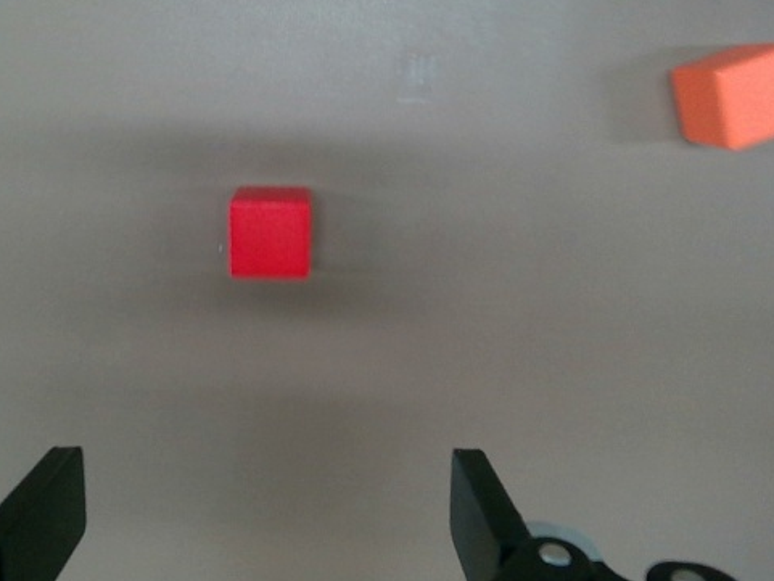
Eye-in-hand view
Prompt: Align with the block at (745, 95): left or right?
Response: right

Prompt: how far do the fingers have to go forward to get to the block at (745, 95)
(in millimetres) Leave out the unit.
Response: 204

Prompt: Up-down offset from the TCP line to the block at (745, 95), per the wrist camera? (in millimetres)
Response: up 121

